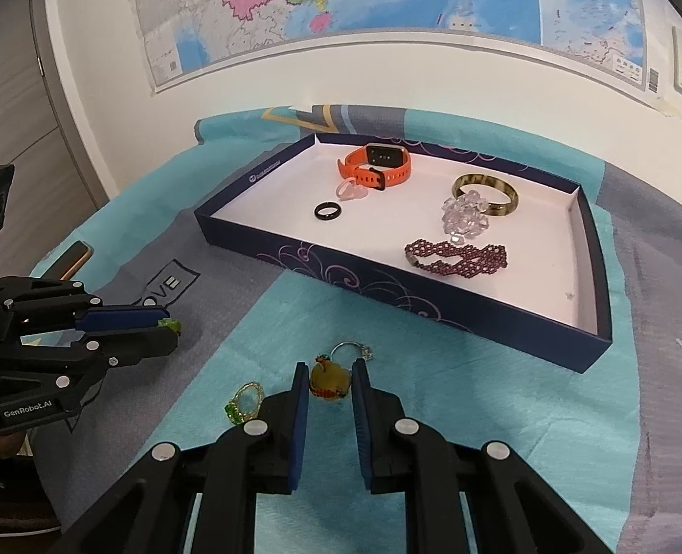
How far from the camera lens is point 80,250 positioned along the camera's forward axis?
27.1 cm

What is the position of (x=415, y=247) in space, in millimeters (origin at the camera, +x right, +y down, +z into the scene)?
(51, -21, 202)

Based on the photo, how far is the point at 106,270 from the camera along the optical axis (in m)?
0.24

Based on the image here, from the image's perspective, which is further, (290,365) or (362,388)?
(290,365)

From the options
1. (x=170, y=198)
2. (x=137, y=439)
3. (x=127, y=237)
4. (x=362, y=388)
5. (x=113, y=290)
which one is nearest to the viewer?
(x=362, y=388)

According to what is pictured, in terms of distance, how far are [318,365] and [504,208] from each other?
200 mm

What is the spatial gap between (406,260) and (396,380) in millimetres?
87

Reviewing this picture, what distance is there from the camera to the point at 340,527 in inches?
3.58

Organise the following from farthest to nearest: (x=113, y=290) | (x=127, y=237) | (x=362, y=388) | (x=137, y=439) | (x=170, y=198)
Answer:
1. (x=170, y=198)
2. (x=127, y=237)
3. (x=113, y=290)
4. (x=137, y=439)
5. (x=362, y=388)

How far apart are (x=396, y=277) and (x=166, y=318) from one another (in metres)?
0.14

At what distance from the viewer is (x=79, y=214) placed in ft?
3.11

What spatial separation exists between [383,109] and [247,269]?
28.1cm

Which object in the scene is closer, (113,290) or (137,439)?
(137,439)

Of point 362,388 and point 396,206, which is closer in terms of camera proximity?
point 362,388

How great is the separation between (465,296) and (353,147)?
242 millimetres

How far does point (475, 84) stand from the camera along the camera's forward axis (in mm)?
272

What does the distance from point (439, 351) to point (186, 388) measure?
0.465ft

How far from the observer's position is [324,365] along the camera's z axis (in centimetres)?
12.2

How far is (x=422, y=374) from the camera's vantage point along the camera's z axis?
14.0 cm

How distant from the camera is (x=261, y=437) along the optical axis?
71mm

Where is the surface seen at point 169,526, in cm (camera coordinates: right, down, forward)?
(-3.9, 5.6, 4.1)

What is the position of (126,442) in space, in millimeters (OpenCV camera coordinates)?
(-123, 93, 119)

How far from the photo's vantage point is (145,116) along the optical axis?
622mm
